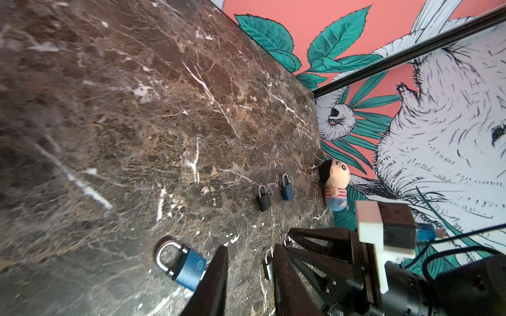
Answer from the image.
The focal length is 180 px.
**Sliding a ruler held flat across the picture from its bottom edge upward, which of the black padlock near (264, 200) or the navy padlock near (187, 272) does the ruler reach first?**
the navy padlock

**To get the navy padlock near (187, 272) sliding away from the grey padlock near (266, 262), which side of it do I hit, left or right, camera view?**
right

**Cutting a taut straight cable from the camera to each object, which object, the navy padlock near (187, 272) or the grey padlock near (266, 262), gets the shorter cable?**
the navy padlock

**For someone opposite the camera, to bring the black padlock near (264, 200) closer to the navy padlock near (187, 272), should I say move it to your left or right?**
right

